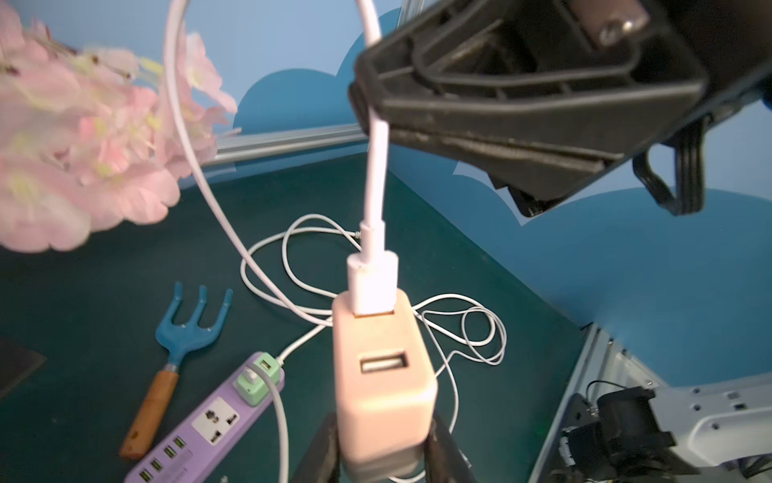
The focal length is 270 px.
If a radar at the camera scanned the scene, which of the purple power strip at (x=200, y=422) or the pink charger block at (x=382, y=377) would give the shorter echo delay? the pink charger block
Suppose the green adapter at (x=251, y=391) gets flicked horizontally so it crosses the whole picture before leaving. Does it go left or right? right
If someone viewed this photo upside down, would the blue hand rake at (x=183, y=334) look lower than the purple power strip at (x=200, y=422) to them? yes
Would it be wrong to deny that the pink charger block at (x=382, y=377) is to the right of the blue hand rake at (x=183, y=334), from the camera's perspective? yes
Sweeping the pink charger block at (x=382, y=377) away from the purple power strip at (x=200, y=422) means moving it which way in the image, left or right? right
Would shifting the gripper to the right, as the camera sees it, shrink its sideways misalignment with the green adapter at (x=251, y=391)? no
